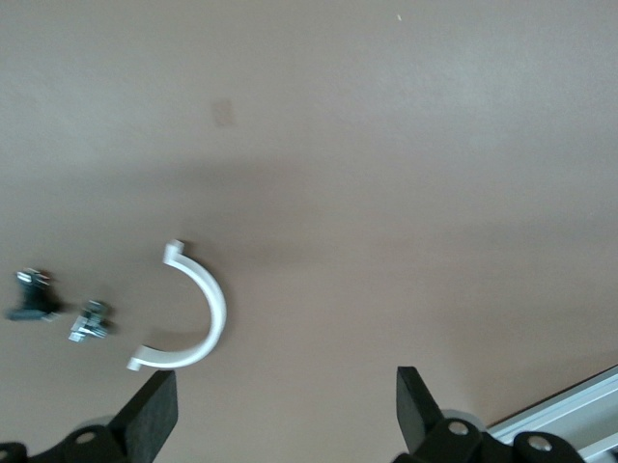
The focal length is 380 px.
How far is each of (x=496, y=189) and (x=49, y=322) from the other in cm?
60.8

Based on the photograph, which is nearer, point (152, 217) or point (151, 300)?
point (152, 217)

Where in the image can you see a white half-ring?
(218,312)

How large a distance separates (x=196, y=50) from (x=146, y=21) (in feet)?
0.20

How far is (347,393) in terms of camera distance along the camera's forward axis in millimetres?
531

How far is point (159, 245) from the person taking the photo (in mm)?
472

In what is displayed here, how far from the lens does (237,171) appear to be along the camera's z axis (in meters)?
0.44

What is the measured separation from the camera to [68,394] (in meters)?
0.54

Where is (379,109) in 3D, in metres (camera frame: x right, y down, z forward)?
(0.076, -0.142, 0.419)

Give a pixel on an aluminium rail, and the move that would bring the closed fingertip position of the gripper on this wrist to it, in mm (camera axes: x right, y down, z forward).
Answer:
(570, 416), offset (360, 183, 338)

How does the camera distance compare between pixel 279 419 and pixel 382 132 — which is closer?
pixel 382 132

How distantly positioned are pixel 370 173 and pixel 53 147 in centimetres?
37.6

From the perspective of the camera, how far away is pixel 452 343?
0.50 m

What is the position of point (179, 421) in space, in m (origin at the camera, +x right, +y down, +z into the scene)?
(-0.198, 0.276, 0.552)

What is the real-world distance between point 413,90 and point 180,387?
50.0cm

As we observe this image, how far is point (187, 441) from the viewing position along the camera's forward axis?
1.849 ft

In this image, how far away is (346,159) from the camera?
1.429 ft

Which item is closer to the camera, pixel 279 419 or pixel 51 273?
pixel 51 273

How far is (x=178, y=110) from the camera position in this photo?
1.390 ft
